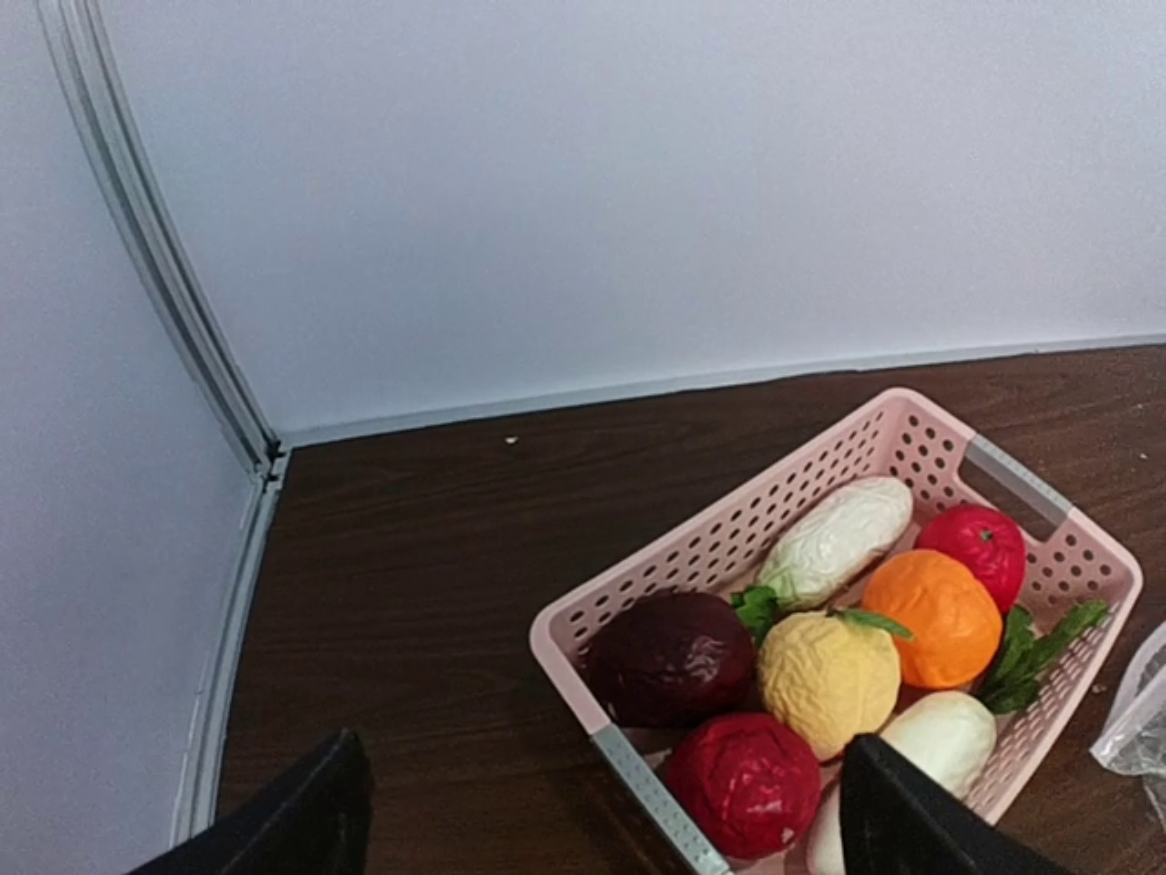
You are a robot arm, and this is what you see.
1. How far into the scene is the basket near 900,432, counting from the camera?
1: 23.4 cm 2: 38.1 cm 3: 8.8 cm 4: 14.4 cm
2
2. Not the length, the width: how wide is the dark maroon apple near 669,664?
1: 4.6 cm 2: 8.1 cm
2
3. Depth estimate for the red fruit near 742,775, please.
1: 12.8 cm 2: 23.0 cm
2
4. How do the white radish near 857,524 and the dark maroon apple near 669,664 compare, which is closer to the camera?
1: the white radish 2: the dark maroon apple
2
